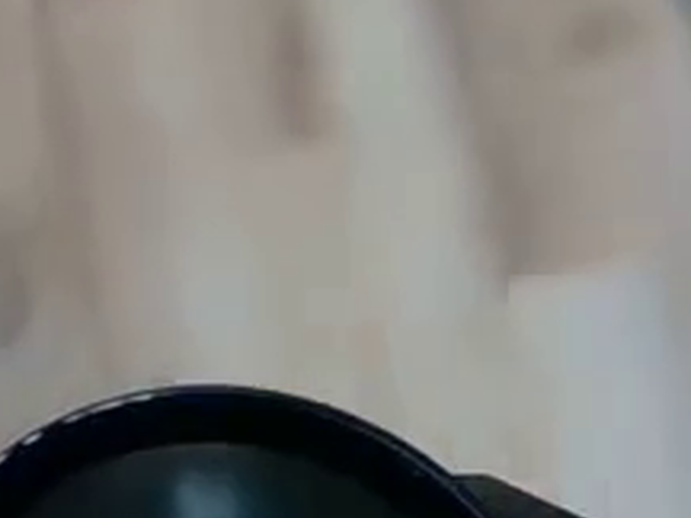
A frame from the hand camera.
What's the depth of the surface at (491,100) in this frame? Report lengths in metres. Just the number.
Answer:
0.368
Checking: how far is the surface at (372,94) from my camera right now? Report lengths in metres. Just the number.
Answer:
0.358
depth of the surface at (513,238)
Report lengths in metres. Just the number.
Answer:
0.355
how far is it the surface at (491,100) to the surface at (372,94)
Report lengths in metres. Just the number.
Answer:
0.040
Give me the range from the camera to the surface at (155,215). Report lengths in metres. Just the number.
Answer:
0.325
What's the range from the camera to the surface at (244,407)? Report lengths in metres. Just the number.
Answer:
0.086
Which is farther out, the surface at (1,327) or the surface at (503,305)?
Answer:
surface at (503,305)
